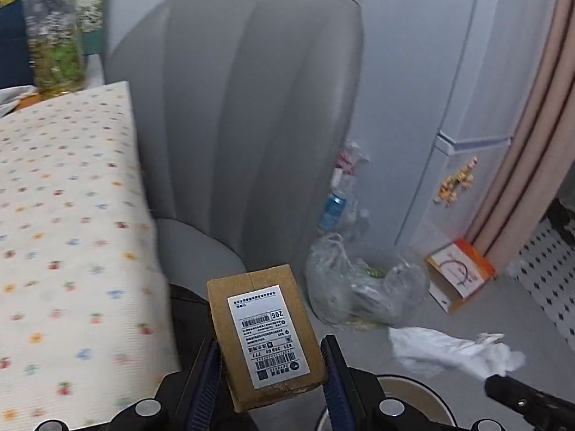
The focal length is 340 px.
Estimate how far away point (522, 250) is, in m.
1.370
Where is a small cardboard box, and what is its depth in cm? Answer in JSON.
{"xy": [269, 346], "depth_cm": 10.7}
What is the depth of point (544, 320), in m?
1.077
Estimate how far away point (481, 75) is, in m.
0.578
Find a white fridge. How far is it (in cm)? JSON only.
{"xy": [457, 14], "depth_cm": 52.9}
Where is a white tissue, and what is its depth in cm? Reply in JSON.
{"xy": [423, 351], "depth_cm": 24.3}
